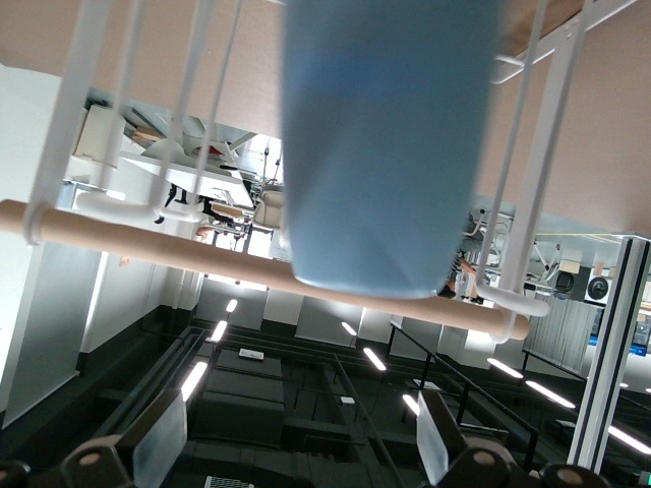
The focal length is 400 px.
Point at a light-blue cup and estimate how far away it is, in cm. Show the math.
Location: (382, 154)
Opposite edges: (281, 146), (481, 149)
Apparent size = √((481 − 281)² + (149 − 146)²) = 200 px
Real size ≈ 7.0 cm
Distance from the camera = focal length × real size ÷ apparent size = 400 × 7.0 ÷ 200 = 14.0 cm
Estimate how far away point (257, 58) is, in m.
0.35
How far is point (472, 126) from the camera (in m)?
0.13
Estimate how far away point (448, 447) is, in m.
0.11
